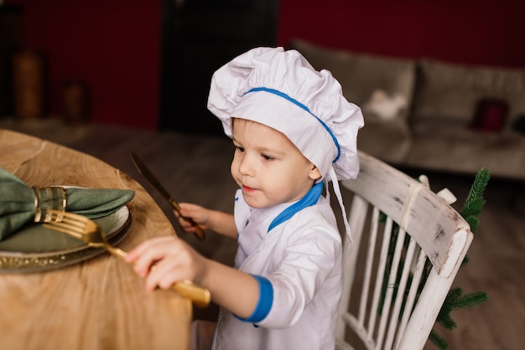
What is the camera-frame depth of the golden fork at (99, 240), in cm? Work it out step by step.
Edges: (45, 211), (210, 297)
Actual span across the line of sight ≈ 26.2 cm
Span in the image = √((210 - 45)² + (297 - 211)²) = 186 px
Focal length ≈ 500 px
Distance from the camera = focal length × actual span / span in the image = 500 × 26.2 / 186 = 70.4 cm
